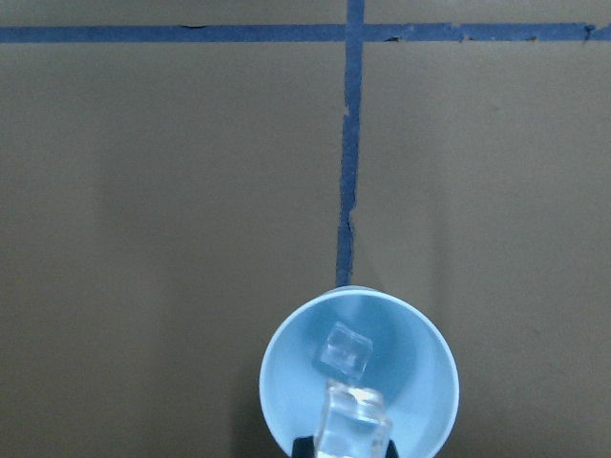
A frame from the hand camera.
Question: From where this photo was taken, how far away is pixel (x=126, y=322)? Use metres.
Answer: 0.266 meters

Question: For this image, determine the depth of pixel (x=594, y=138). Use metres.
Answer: 0.239 meters

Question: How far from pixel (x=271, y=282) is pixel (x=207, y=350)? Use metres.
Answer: 0.056 meters

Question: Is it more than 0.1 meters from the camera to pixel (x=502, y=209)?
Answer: Yes

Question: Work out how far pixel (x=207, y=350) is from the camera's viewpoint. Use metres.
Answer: 0.262 meters

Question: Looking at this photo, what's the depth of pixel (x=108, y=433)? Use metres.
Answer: 0.269 meters

